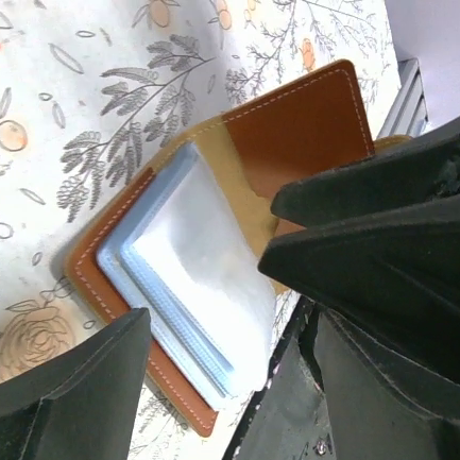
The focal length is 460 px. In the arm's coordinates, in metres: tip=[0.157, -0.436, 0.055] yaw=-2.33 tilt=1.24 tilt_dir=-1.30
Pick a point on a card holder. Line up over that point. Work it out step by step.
Card holder: pixel (296, 133)
Going straight down, the gripper lands at: (166, 314)
Error right in the image ≈ 0.049 m
Error up in the image ≈ 0.077 m
Image right, in the arm's axes = (cos(yaw), sin(yaw)) = (cos(-2.33), sin(-2.33)) = (-0.688, -0.725)
Image up, in the arm's axes = (-sin(yaw), cos(yaw)) = (0.725, -0.688)
Move = error right · image right + error up · image up = 0.049 · (-0.688, -0.725) + 0.077 · (0.725, -0.688) = (0.022, -0.089) m
New position = tip + move = (0.157, -0.436) + (0.022, -0.089) = (0.179, -0.525) m
Distance to move = √(0.022² + (-0.089)²) = 0.092 m
Lined up before the move (within 0.02 m)? 0.092 ≥ 0.02, so no
